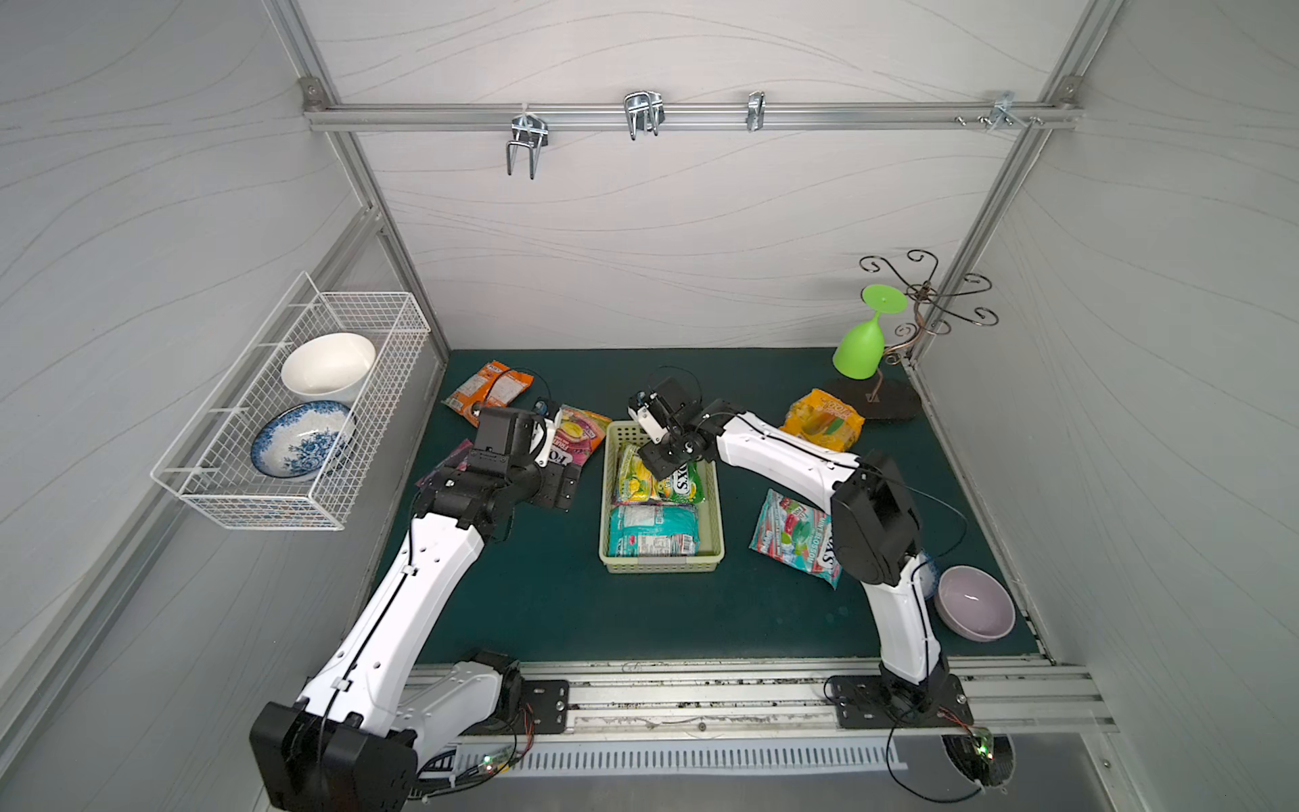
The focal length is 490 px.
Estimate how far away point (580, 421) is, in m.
1.092
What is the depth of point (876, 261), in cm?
94.3
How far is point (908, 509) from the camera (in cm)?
56.4
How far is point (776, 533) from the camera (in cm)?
91.4
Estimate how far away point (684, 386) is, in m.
0.755
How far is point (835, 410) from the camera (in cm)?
106.2
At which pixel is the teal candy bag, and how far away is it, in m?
(633, 529), 0.906 m
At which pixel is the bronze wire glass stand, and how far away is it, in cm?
(875, 397), 113.4 cm
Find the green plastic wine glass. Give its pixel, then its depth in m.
(859, 354), 0.926 m
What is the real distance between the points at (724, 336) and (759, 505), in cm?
48.0
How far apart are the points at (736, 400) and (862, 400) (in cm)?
57.7
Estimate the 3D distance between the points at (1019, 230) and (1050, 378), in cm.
29.8
